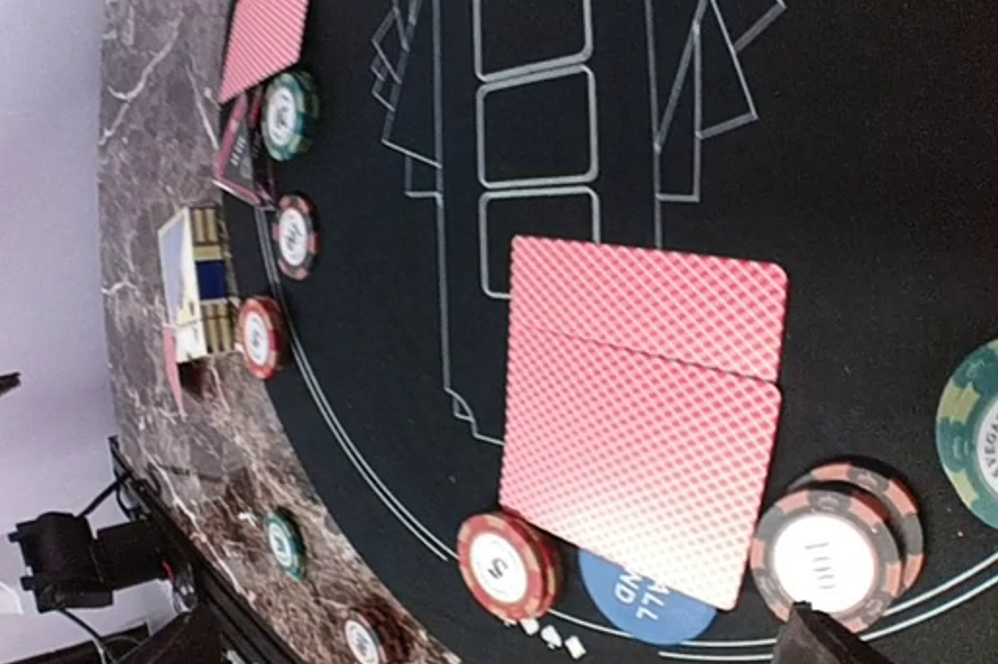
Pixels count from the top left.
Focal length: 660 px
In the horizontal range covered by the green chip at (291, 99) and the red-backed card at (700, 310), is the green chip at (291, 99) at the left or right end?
left
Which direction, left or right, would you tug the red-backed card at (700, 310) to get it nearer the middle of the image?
left
